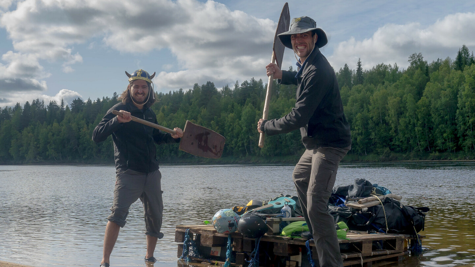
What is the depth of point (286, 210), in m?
6.137
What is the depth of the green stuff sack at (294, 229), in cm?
531.6
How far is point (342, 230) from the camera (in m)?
5.420
